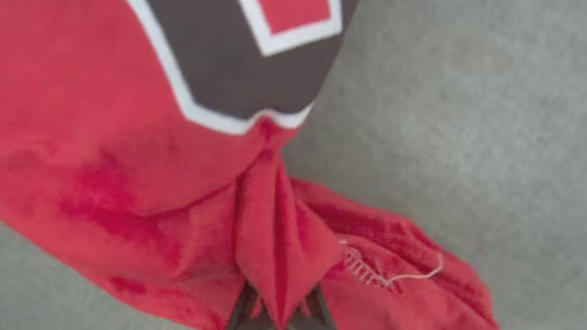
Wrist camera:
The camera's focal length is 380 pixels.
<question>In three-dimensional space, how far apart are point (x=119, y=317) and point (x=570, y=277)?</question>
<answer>About 16.9 cm</answer>
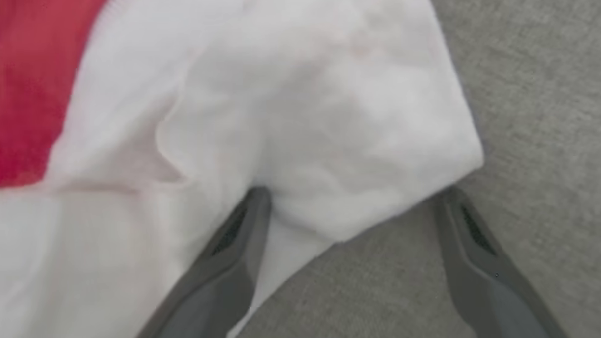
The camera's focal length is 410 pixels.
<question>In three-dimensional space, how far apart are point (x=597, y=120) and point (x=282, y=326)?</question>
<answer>About 8.8 cm</answer>
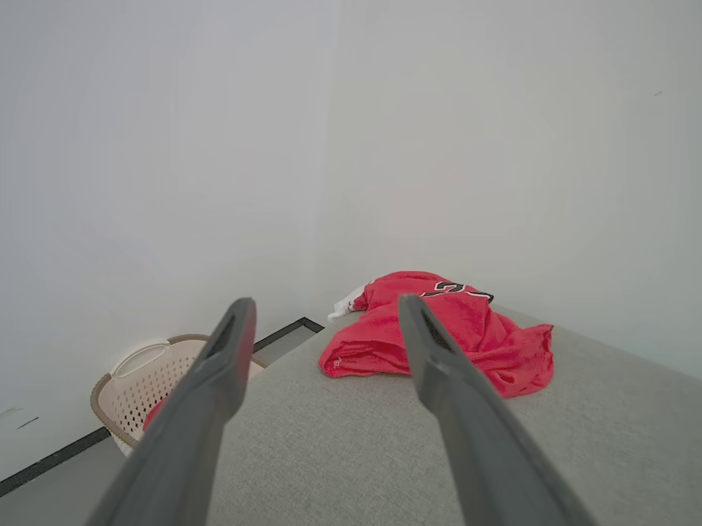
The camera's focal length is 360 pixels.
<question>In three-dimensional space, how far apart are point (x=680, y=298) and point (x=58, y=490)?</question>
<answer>About 101.6 cm</answer>
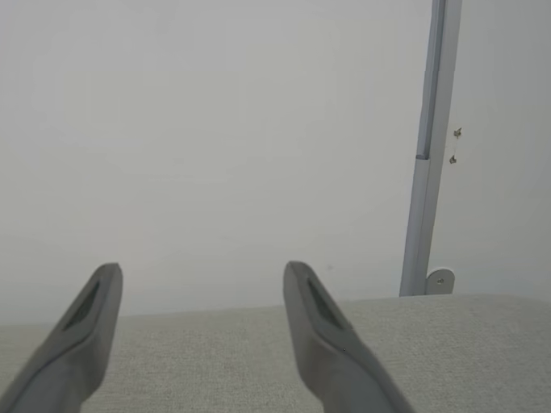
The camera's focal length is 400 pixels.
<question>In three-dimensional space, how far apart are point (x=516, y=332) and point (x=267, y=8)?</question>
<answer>About 42.0 cm</answer>
